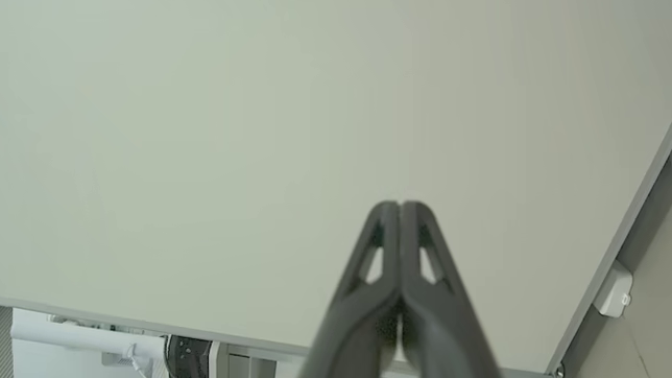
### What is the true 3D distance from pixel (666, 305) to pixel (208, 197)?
75.4 centimetres

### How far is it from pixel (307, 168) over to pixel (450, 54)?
27.7 centimetres

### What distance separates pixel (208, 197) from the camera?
85.4 centimetres

